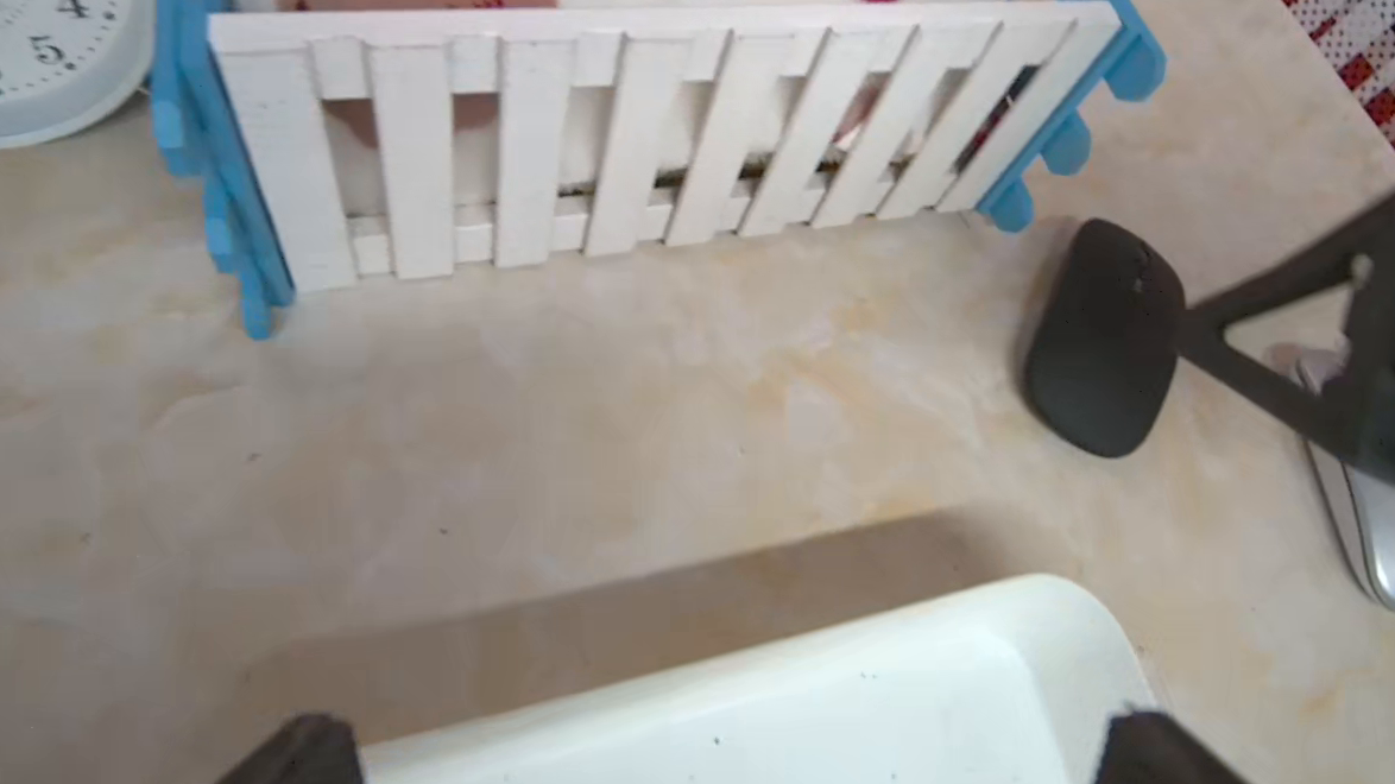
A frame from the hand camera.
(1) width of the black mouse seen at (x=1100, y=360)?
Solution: 6.1 cm
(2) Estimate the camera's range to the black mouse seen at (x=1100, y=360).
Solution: 32.7 cm
